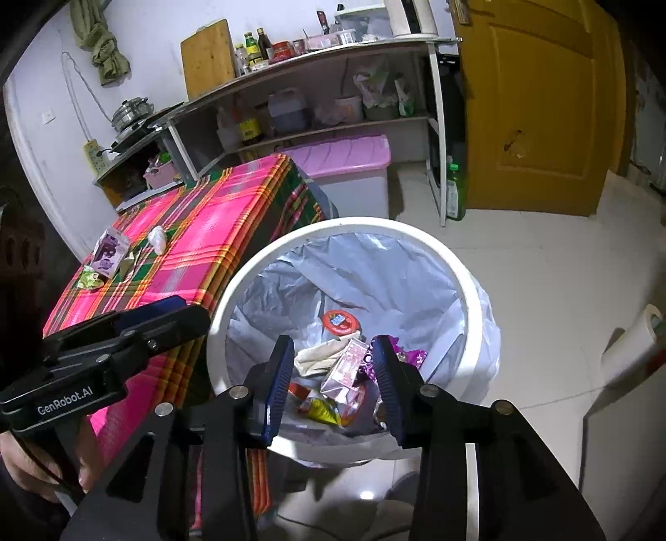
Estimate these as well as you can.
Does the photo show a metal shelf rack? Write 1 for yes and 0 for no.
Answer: 1
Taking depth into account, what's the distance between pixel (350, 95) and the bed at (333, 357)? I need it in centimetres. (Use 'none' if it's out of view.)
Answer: none
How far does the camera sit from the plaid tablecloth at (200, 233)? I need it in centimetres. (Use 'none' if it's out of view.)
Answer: 30.8
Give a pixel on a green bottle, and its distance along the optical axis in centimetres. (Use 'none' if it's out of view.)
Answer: (456, 194), 86.6 cm
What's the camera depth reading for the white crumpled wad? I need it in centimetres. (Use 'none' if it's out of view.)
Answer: 29.6
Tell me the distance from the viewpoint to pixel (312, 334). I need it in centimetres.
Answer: 35.8
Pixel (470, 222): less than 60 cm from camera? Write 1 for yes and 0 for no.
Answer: 0
